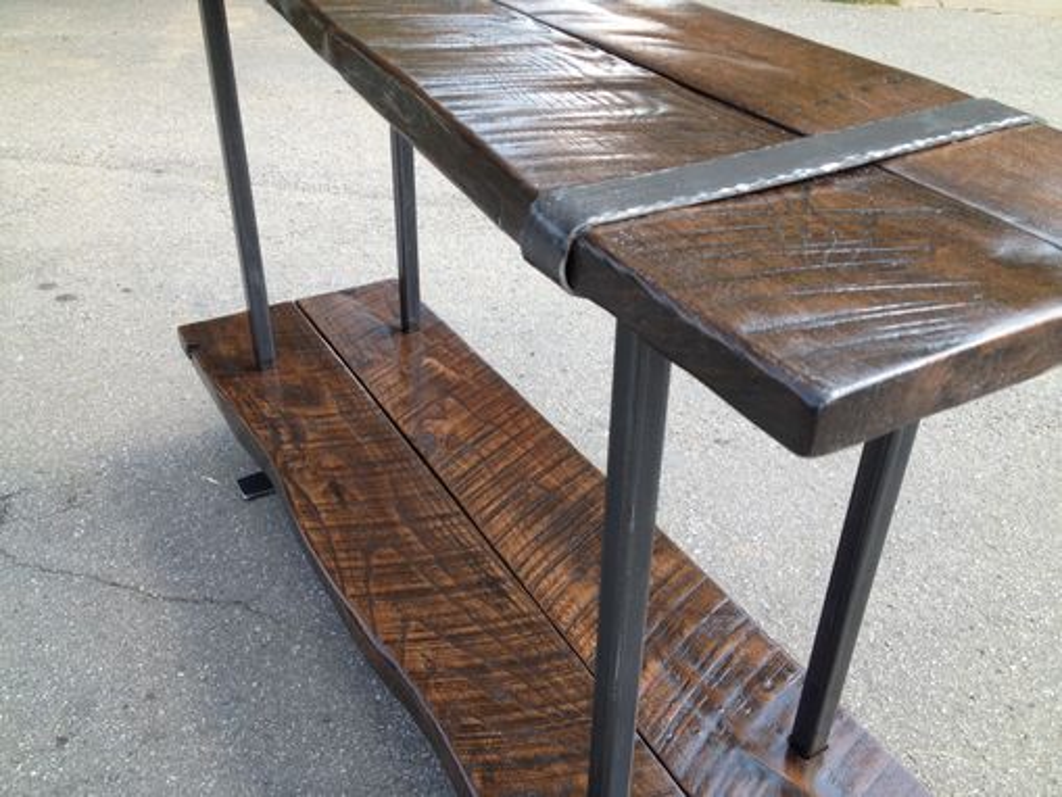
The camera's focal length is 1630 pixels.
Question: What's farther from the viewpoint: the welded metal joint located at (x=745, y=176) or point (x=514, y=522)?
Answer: That's point (x=514, y=522).

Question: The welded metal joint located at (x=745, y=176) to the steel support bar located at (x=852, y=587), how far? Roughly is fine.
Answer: Just about 46cm.

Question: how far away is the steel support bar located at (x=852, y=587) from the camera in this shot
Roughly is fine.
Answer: The camera is 152cm from the steel support bar located at (x=852, y=587).

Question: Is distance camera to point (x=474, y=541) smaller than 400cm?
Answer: yes

